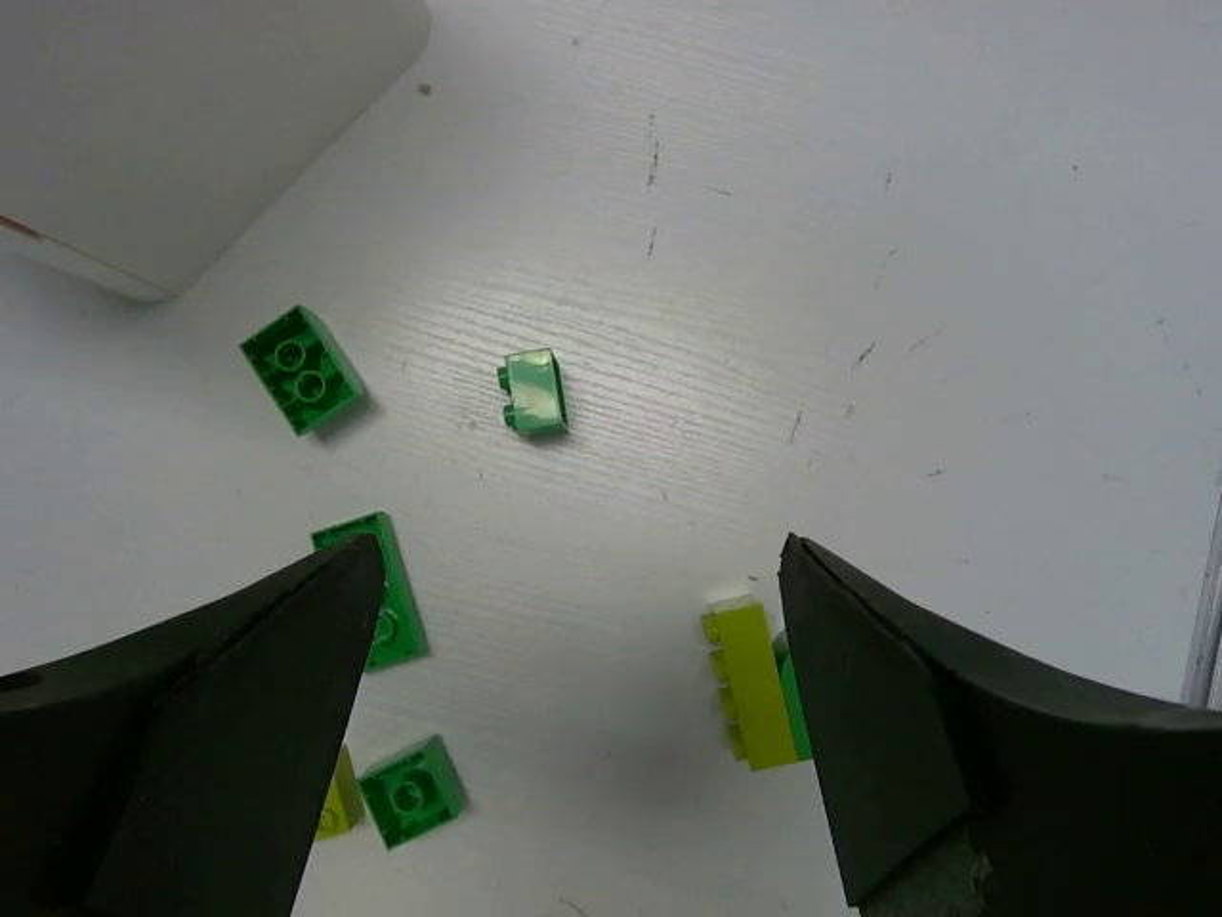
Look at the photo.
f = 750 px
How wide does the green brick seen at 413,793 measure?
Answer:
around 37 mm
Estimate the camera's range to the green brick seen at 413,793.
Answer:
around 308 mm
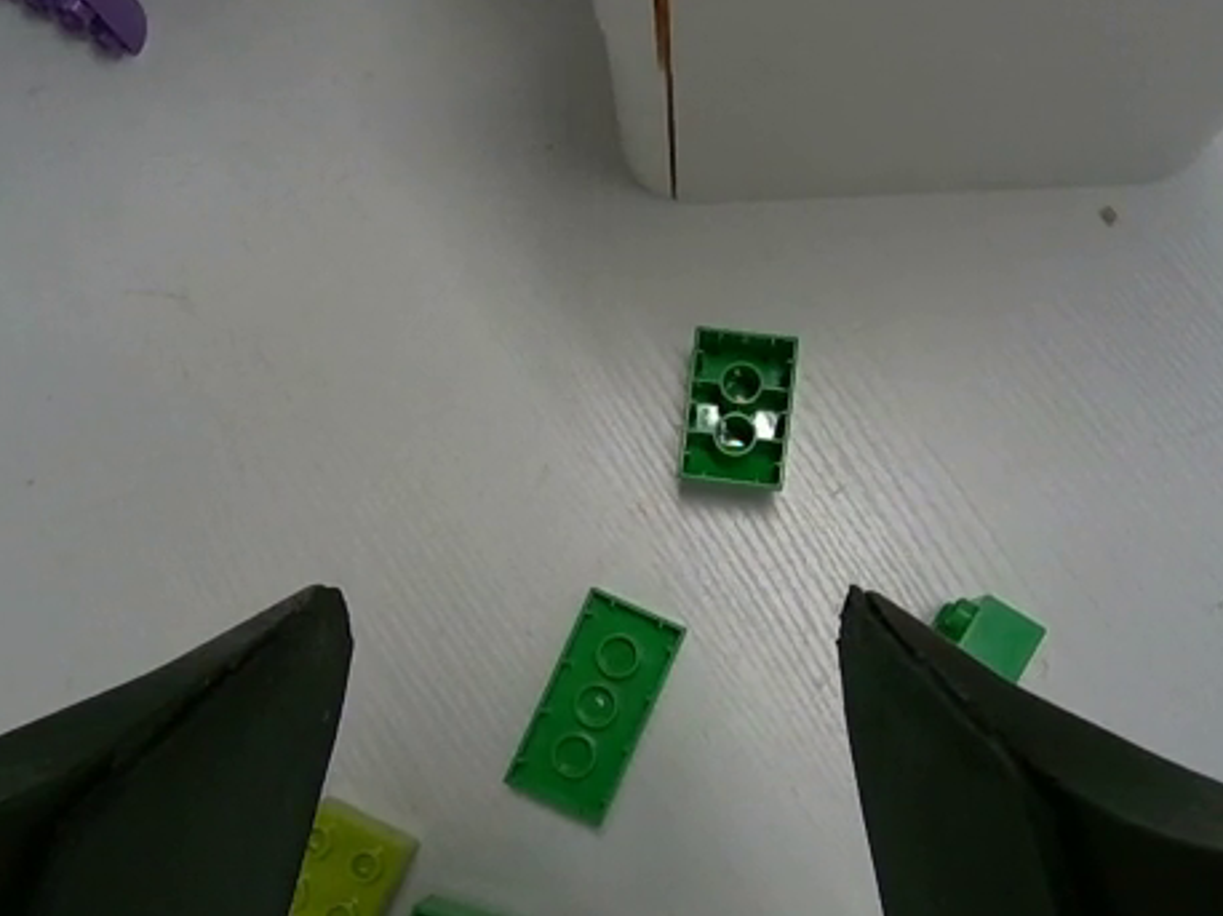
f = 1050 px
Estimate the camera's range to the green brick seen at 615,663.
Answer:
around 320 mm
